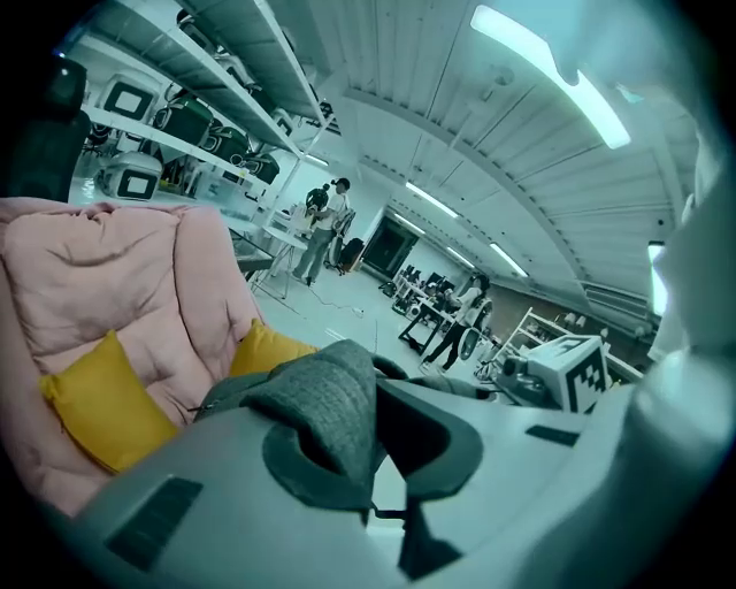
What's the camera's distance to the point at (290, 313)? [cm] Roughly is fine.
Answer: 180 centimeters
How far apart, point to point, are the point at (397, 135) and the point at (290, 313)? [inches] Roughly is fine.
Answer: 128 inches
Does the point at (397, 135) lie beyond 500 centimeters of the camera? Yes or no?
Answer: no
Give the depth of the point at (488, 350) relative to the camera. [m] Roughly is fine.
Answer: 3.92 meters
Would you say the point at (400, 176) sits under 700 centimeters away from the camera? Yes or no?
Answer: yes
